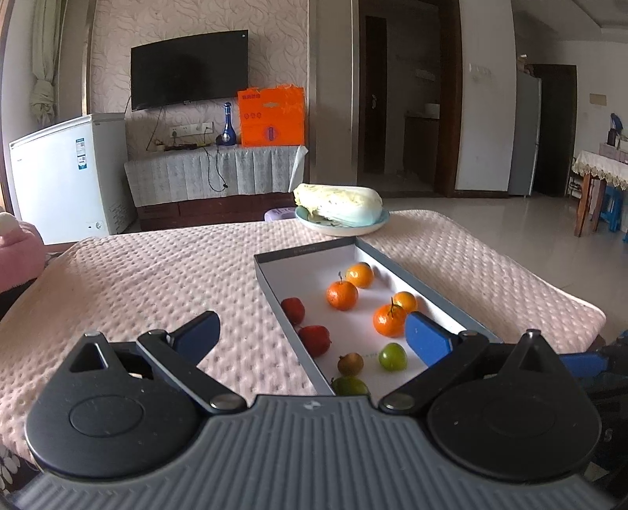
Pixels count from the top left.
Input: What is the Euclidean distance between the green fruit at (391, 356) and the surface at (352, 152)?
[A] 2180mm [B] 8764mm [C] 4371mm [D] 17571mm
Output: A
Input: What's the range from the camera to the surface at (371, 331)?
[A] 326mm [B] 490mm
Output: A
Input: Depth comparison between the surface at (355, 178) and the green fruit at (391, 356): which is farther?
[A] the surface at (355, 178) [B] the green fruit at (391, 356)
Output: A
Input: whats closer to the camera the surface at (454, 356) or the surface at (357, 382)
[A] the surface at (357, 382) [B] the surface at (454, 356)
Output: B
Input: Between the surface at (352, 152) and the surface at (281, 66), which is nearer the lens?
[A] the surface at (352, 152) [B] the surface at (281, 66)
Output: B
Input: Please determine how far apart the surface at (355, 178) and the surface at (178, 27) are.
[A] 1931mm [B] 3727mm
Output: A
